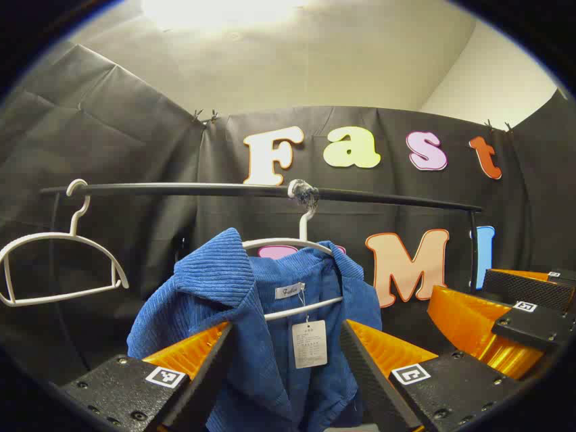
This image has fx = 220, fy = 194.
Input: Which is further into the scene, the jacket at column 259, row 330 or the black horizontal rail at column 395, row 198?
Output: The black horizontal rail
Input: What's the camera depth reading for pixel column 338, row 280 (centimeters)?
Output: 30.6cm
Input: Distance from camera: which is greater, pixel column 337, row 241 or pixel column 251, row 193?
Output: Pixel column 337, row 241
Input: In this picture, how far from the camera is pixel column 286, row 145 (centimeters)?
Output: 86.3cm
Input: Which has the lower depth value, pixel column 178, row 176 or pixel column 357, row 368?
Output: Pixel column 357, row 368
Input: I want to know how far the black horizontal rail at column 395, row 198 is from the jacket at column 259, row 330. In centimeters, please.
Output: 29.9cm
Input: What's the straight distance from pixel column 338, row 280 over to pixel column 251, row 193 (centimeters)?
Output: 19.1cm
